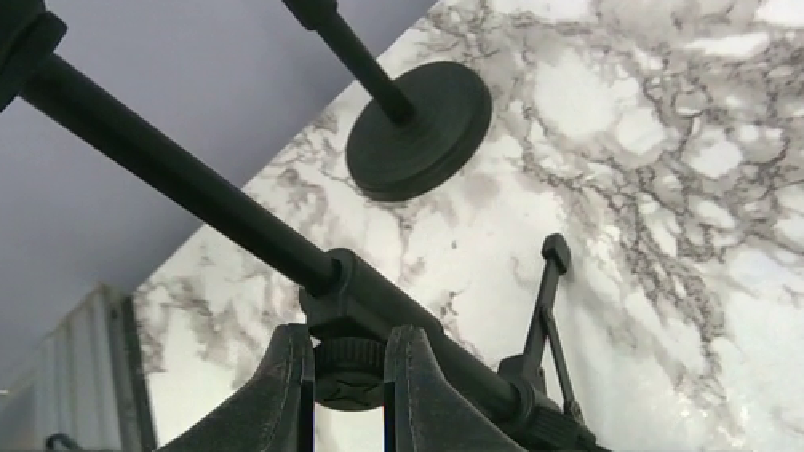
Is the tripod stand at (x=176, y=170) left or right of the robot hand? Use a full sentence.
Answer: Relative to my fingers, the tripod stand at (x=176, y=170) is on my left.
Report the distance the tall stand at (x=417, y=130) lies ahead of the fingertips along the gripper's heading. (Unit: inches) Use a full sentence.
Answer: Counting only the direction the gripper points, the tall stand at (x=417, y=130) is ahead of the jaw tips by 9.7 in.
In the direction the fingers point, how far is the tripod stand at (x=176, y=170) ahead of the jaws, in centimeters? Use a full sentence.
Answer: The along-axis distance from the fingertips to the tripod stand at (x=176, y=170) works out to 1.7 cm.
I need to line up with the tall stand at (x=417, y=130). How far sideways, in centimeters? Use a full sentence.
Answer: Lining my fingers up with the tall stand at (x=417, y=130) takes a sideways move of 2.8 cm right.
